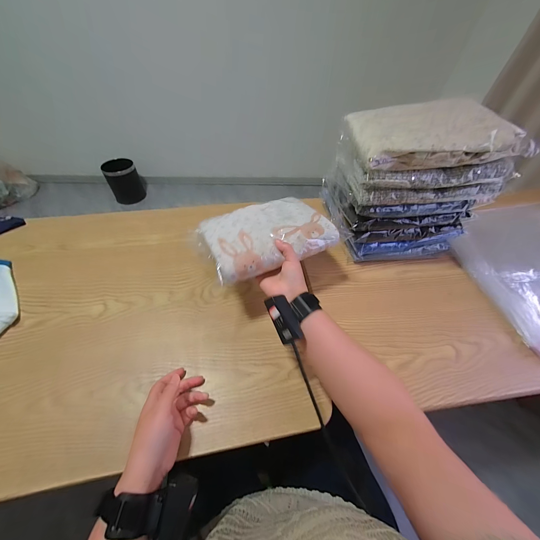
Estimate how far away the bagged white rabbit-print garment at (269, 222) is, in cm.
46.8
